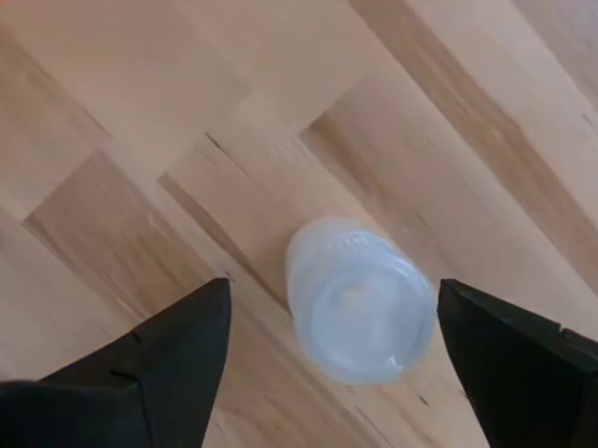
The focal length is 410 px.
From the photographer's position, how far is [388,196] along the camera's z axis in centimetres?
14.5

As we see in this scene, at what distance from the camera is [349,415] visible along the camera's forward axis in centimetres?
15.3

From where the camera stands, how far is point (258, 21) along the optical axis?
13.6 cm

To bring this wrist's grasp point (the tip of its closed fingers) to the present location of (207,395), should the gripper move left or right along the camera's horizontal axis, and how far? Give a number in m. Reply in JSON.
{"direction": "left", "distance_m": 0.031}

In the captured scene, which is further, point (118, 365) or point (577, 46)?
point (577, 46)

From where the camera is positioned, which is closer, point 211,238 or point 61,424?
point 61,424

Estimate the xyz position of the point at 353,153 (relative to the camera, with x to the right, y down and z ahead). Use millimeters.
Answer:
(19, -25, 143)

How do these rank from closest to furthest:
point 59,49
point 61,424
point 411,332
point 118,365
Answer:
point 61,424 < point 118,365 < point 411,332 < point 59,49

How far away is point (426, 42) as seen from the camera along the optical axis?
5.50 inches

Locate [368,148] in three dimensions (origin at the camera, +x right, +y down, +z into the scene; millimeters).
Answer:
(24, -27, 143)

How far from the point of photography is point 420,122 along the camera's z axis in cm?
14.3

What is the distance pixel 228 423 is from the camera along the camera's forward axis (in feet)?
0.493

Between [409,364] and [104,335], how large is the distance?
11.0cm

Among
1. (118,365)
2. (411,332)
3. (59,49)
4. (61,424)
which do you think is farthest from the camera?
(59,49)

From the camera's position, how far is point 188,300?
9.1 cm

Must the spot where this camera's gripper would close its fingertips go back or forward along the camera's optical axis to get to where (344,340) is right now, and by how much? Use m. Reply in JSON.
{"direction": "back", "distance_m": 0.022}

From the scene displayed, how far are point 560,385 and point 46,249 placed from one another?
15.2cm

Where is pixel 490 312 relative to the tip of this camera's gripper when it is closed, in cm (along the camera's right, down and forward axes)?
(2.8, -0.1, -2.7)

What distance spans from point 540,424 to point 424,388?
0.090 metres

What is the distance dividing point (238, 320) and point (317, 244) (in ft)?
0.135

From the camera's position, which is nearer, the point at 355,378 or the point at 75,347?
the point at 355,378

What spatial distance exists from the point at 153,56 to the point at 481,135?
117 millimetres

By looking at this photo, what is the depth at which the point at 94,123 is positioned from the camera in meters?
0.137

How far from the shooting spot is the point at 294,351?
0.149 meters

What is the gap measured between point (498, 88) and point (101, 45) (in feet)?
0.452

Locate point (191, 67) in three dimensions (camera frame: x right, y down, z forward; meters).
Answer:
(-0.036, -0.053, 0.137)

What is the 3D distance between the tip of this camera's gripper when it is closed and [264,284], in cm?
4.3
